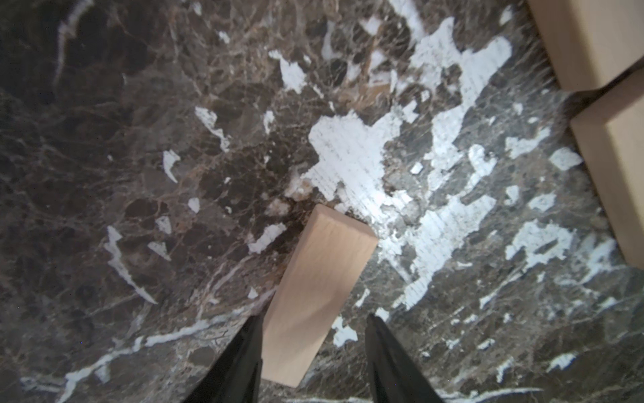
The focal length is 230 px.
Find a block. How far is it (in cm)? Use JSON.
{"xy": [336, 245], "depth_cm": 9.4}
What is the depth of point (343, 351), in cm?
13.2
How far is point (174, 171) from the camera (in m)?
0.096
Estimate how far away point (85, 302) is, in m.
0.114
